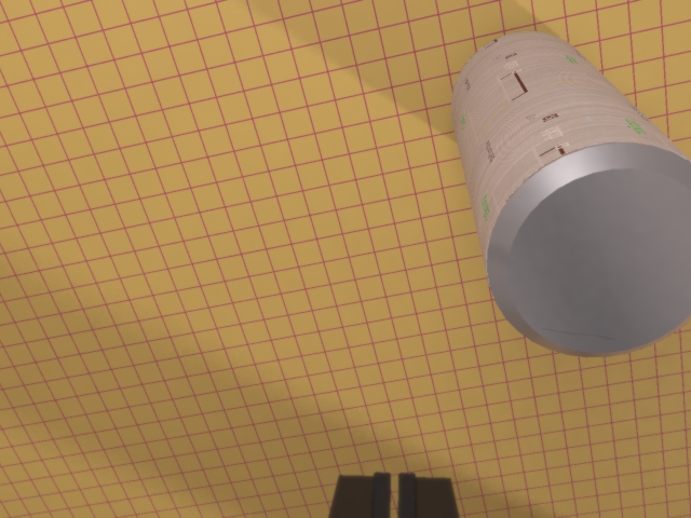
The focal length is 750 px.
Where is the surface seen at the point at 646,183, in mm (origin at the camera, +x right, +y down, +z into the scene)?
(62, -15, 152)

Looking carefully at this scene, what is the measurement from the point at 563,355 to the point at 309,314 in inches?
4.47

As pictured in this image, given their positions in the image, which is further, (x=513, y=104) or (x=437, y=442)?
(x=437, y=442)

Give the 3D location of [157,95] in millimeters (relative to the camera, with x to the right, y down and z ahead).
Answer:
(-72, -62, 288)

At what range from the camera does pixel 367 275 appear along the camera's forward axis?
31.8 cm

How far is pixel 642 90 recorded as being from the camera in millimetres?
275

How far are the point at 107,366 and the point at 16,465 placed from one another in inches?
3.24

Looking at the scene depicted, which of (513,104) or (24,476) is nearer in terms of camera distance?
(513,104)

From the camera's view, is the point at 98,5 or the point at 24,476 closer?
the point at 98,5

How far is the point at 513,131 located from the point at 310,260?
0.15 metres

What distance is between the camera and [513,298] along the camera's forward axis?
0.17 meters

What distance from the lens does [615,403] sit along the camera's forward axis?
13.38 inches

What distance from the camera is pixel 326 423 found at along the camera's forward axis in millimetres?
355

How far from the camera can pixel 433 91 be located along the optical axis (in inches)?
11.04

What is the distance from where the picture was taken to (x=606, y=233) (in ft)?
0.52

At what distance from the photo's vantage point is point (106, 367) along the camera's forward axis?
1.141 ft

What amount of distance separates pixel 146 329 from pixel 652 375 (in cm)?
22.7
